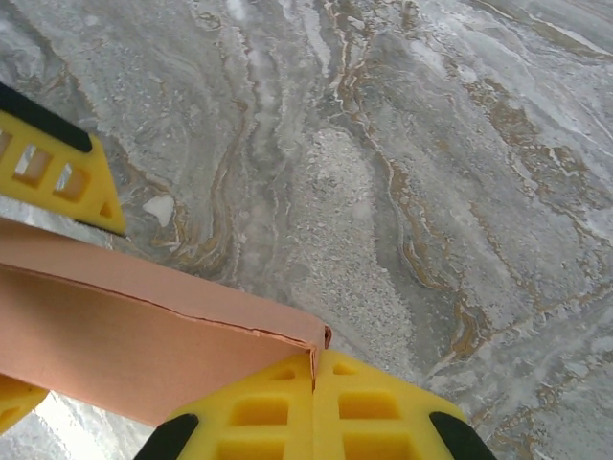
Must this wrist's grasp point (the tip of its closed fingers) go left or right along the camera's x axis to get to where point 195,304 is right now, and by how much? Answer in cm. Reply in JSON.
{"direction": "left", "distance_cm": 2.8}

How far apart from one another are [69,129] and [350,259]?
159mm

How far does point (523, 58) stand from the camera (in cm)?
27.6

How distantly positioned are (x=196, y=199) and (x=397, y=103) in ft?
0.50

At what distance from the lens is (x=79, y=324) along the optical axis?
0.10 metres

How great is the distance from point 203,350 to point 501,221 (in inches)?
8.06

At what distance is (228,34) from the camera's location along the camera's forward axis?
28.7 centimetres

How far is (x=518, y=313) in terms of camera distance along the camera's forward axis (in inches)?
8.39

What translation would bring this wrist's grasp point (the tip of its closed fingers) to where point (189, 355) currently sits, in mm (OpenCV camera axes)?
(-32, -3, 3)

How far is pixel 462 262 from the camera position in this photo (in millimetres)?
224

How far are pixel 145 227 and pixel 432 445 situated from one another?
21.9 centimetres

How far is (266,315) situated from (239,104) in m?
0.21

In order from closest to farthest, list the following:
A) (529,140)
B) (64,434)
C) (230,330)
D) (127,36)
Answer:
(230,330), (64,434), (529,140), (127,36)

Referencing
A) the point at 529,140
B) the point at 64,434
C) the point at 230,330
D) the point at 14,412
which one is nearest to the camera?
the point at 230,330

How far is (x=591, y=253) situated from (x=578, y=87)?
126 millimetres

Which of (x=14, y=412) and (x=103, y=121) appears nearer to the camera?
(x=14, y=412)

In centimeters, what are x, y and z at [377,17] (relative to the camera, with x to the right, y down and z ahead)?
(5.5, -16.7, 29.1)

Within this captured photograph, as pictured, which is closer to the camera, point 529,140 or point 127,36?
point 529,140

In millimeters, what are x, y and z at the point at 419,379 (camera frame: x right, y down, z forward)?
(60, 81, 202)

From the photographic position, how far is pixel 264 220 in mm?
234

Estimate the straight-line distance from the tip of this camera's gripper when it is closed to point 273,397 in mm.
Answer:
24

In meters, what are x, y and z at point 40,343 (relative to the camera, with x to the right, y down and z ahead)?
(-0.074, 0.031, 0.102)

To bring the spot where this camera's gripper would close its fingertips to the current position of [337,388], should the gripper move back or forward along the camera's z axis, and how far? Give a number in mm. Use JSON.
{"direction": "back", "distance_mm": 21}

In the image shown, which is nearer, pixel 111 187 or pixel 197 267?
pixel 111 187

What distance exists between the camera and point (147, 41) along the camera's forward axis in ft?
0.94

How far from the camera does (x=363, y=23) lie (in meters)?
0.29

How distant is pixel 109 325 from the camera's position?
0.320 ft
